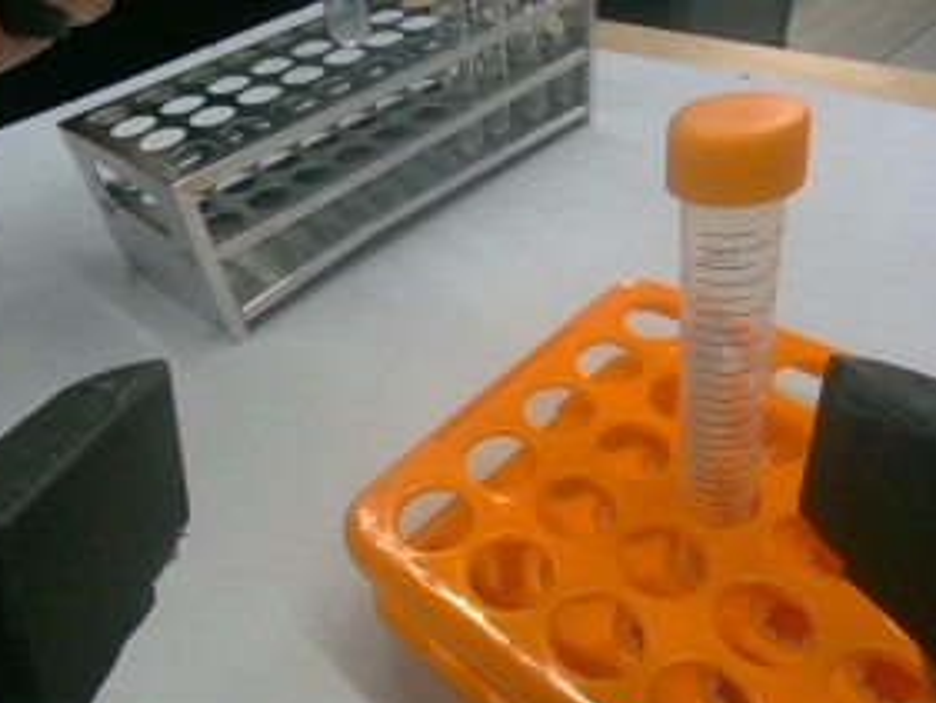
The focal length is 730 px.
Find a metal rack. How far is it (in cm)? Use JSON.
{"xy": [228, 228], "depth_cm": 28.3}
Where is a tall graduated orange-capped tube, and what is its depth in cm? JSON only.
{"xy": [741, 134], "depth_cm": 10.7}
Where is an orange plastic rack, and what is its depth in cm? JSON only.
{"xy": [664, 651], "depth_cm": 13.6}
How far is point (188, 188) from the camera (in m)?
0.257
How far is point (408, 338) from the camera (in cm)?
29.1
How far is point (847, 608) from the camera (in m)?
0.138
